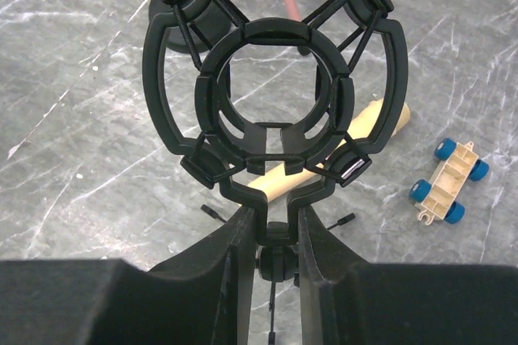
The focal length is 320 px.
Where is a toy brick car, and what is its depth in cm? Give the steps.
Position in the image: (434, 193)
Endpoints: (424, 223), (473, 144)
Size in the image = sqrt((473 - 424)^2 + (223 - 144)^2) = 93 px
True size ≈ 11.7 cm
Distance from the camera = focal length * true size / size in the image = 320 * 11.7 / 93 = 40.3 cm
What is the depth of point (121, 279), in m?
0.038
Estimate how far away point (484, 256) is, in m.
0.391
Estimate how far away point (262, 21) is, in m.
0.106
